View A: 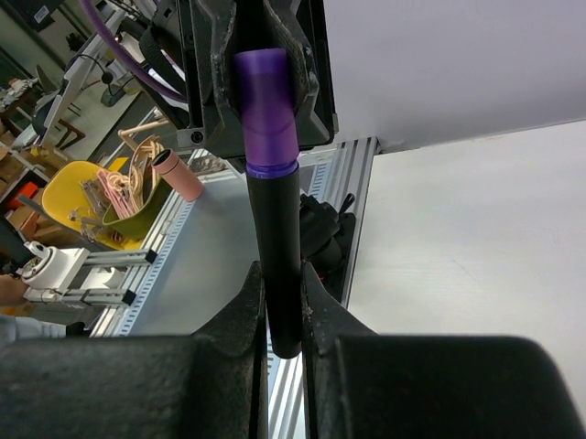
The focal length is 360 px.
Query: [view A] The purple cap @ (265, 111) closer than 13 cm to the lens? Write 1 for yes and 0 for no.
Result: 1
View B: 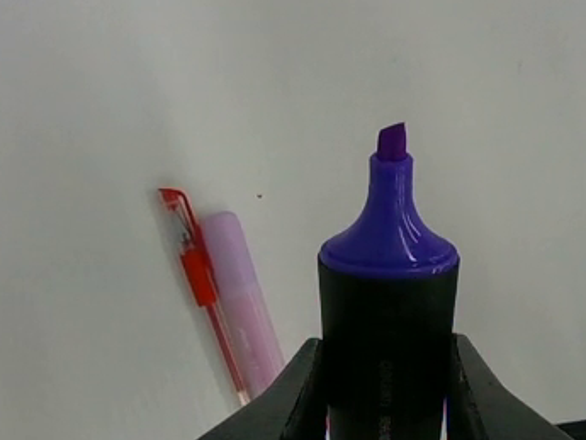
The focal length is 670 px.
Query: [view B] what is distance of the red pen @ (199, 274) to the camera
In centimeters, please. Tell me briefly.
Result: About 36.3 cm from the camera.
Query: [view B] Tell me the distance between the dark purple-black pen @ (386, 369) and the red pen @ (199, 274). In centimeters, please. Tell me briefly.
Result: approx 24.0 cm
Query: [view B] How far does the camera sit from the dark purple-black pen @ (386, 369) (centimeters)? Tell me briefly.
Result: Depth: 13.3 cm.
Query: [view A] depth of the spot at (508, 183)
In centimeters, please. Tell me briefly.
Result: Around 55.8 cm.
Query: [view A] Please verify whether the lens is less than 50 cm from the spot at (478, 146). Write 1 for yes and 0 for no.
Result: 0
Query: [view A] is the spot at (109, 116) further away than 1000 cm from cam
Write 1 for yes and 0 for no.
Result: 0
